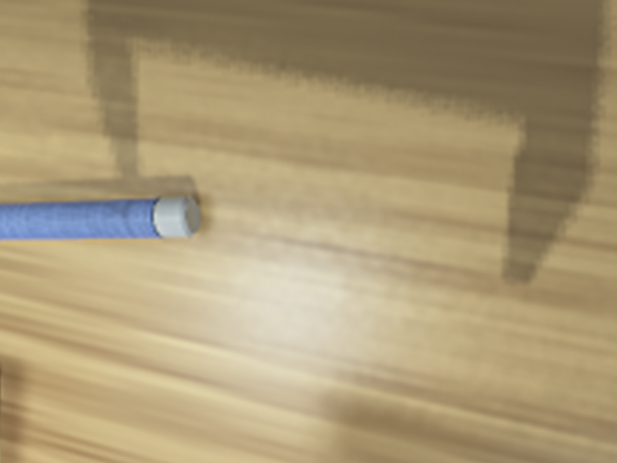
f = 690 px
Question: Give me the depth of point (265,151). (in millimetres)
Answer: I'd estimate 193 mm.

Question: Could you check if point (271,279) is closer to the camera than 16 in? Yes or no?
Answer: yes

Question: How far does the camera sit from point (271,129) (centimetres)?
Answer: Approximately 19.2 cm.

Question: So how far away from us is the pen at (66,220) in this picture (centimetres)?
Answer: About 20.0 cm from the camera.

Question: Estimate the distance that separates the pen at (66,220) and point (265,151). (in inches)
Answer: They're about 2.3 in apart.

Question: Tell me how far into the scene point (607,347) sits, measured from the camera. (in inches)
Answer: Its depth is about 6.5 in.

